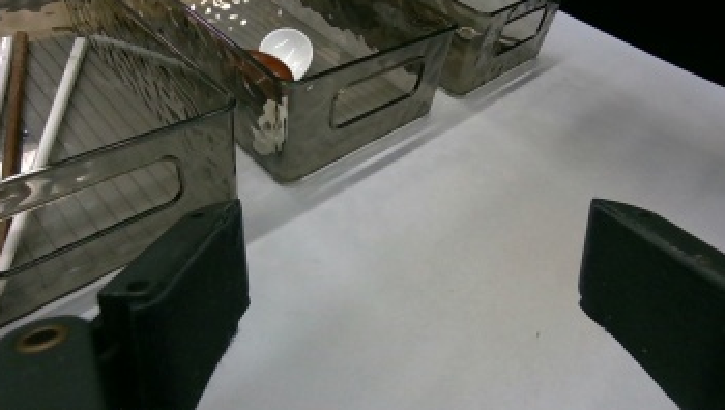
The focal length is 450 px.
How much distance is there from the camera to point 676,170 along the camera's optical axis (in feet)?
1.183

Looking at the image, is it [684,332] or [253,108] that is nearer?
[684,332]

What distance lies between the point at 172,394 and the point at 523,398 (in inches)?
7.50

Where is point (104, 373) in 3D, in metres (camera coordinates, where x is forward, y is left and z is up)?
(0.064, 0.036, -0.024)

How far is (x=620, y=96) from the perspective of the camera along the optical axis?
43.4 cm

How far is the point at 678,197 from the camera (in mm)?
337

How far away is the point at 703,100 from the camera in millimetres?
453

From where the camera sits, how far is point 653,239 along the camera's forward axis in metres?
0.078

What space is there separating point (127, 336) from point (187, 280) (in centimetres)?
1.2

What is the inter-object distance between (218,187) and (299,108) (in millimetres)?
61

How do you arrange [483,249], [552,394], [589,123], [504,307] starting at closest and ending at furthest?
[552,394] → [504,307] → [483,249] → [589,123]

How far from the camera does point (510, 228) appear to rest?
11.37 inches

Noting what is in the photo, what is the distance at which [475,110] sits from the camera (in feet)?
1.235

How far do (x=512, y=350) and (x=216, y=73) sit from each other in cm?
23.5

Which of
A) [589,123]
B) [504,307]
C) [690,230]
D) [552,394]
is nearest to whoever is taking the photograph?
[552,394]

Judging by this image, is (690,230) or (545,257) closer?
(545,257)

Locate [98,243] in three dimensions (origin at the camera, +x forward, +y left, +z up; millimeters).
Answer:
(208, 121, -17)

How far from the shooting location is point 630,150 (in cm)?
37.1

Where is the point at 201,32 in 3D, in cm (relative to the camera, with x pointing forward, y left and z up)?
(26.9, 9.6, 10.4)

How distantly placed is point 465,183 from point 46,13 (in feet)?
1.155

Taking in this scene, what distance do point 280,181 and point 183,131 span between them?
89 mm

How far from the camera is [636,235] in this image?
0.081 metres

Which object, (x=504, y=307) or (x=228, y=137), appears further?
(x=504, y=307)
